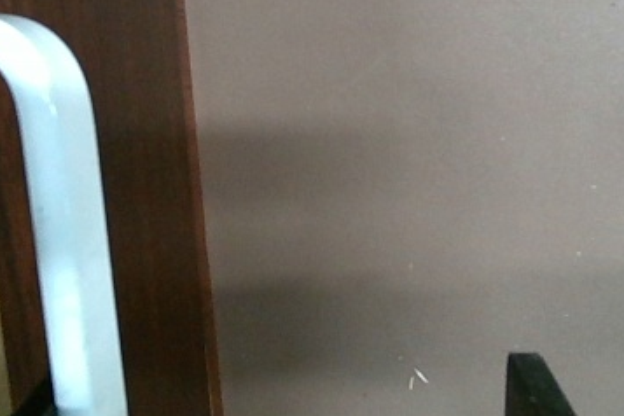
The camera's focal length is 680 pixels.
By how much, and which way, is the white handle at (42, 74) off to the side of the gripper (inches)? 1.7 inches to the left
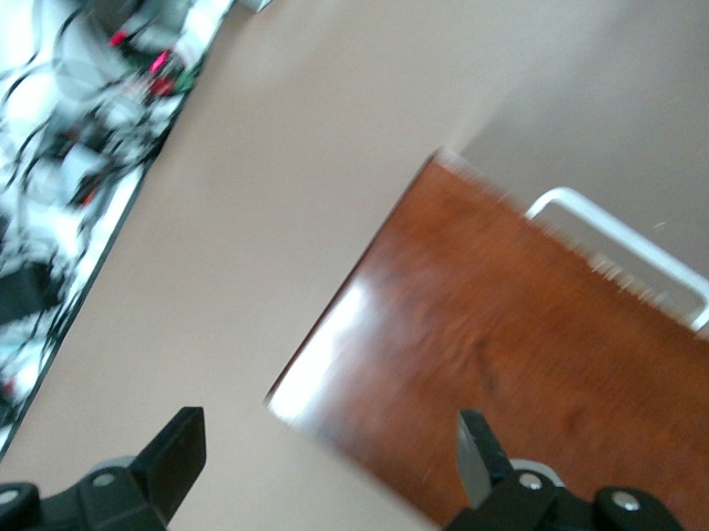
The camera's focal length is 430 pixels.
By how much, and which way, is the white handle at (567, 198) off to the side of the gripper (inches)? 10.0 inches to the right
